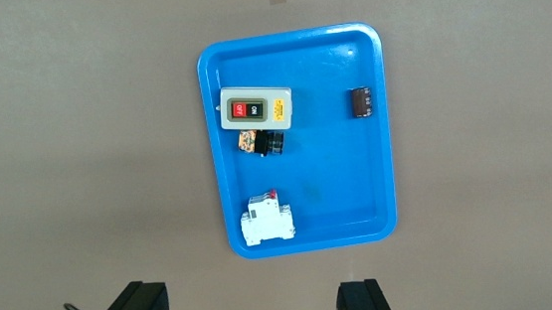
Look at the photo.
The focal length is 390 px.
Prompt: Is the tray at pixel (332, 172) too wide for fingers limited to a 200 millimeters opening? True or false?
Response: true

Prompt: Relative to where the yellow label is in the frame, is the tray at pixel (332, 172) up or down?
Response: down

